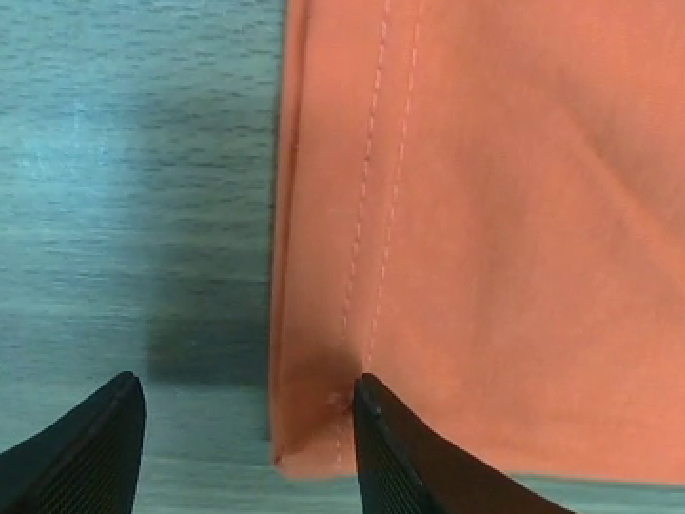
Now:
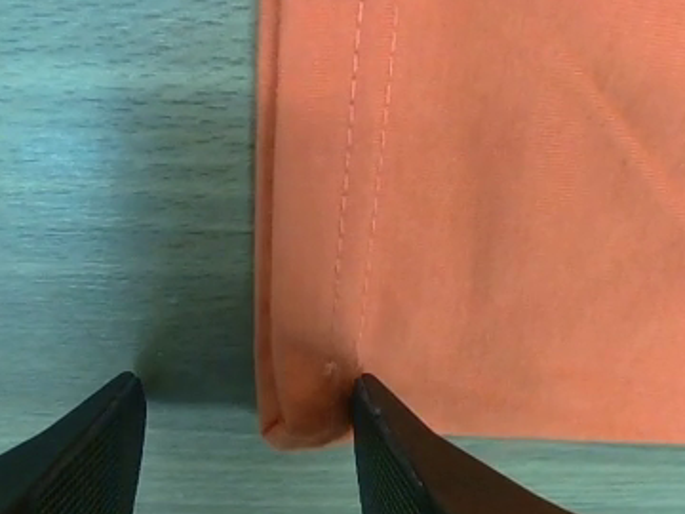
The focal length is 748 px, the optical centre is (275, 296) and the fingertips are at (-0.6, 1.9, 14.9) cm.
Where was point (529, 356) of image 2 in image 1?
[529, 396]
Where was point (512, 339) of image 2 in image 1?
[513, 378]
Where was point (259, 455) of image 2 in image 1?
[270, 485]
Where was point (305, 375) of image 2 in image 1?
[313, 400]
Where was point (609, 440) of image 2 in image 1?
[603, 478]
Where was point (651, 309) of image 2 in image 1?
[643, 356]
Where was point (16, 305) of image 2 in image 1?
[46, 342]
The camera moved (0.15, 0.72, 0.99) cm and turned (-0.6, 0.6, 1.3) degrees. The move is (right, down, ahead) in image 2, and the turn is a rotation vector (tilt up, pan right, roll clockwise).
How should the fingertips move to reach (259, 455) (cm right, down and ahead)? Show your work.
In image 1: (270, 485)
Lens distortion: small
With the camera's turn undone = (270, 485) rotated by (0.6, -0.6, -1.3) degrees = (266, 477)
Shift in y = 477 − 455 = 22 px
Pixels from centre = 477 − 296 = 181 px
Depth = (focal length × move down − pixels from centre × move ahead) / shift = (748 × 0.72 − 181 × 0.99) / 22 = (538.56 − 179.19) / 22 = 359.37 / 22 = 16.3 cm
Right of the camera = (x − centre x) × depth / focal length = (259 − 275) × 16.3 / 748 = -0.3 cm
Down from the camera = (y − centre y) × depth / focal length = (455 − 296) × 16.3 / 748 = 3.5 cm
From the fingertips = (right, down, depth) − fingertips = (-0.3, 3.5, 16.3) − (-0.6, 1.9, 14.9) = (0.3, 1.6, 1.4) cm
Between the fingers? no
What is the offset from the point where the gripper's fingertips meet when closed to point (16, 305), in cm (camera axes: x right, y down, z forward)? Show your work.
In image 1: (46, 342)
Lens distortion: small
With the camera's turn undone = (46, 342) rotated by (0.6, -0.6, -1.3) degrees = (39, 340)
Shift in y = 340 − 305 = 35 px
Pixels from centre = 340 − 296 = 44 px
Depth = (focal length × move down − pixels from centre × move ahead) / shift = (748 × 0.72 − 44 × 0.99) / 35 = (538.56 − 43.56) / 35 = 495 / 35 = 14.1 cm
Right of the camera = (x − centre x) × depth / focal length = (16 − 275) × 14.1 / 748 = -4.9 cm
Down from the camera = (y − centre y) × depth / focal length = (305 − 296) × 14.1 / 748 = 0.2 cm
From the fingertips = (right, down, depth) − fingertips = (-4.9, 0.2, 14.1) − (-0.6, 1.9, 14.9) = (-4.3, -1.7, -0.8) cm
Between the fingers? maybe
